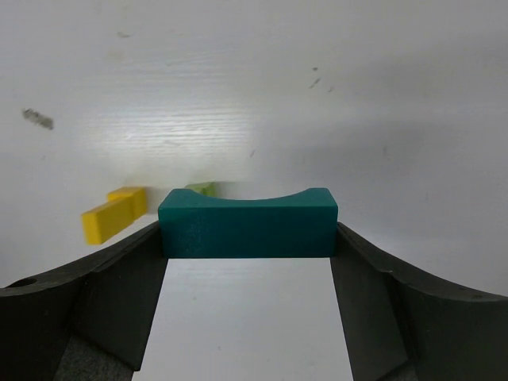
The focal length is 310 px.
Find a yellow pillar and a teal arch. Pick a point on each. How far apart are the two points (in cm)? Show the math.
Yellow pillar: pixel (112, 216), depth ≈ 24.7 cm
Teal arch: pixel (248, 230), depth ≈ 13.2 cm
Offset across the image ≈ 11.3 cm
Depth offset = 24.7 − 13.2 = 11.5 cm
Straight-line distance = √(offset across the image² + depth offset²) = √(11.3² + 11.5²) = 16.1 cm
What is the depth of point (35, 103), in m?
0.29
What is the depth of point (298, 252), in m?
0.14
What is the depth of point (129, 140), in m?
0.29
